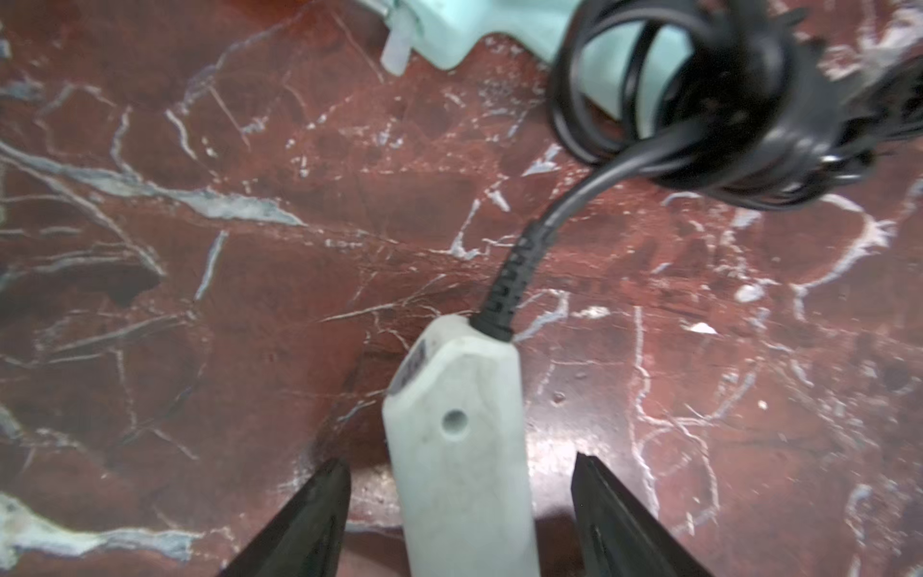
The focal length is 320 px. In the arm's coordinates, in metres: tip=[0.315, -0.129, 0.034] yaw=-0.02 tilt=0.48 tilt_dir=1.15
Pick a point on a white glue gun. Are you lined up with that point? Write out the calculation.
White glue gun: at (465, 498)
Where the gripper would land: (461, 469)
Gap right in the image ~ -0.003 m
Gap up in the image ~ 0.005 m (measured in the arm's xy plane; from this camera angle, the point appears below the landing spot)
Image right, in the arm's axes = (cos(yaw), sin(yaw)) = (cos(-0.02), sin(-0.02)) = (1.000, -0.020)
Image up, in the arm's axes = (-sin(yaw), cos(yaw)) = (0.020, 1.000)
Move = gap right * image right + gap up * image up = -0.003 * (1.000, -0.020) + 0.005 * (0.020, 1.000) = (-0.003, 0.005) m
Target = tip + move = (0.315, -0.129) + (-0.003, 0.005) = (0.312, -0.124) m
Length of the move = sqrt((-0.003)**2 + 0.005**2) = 0.006 m
Lined up (within 0.02 m)? 0.006 < 0.02, so yes
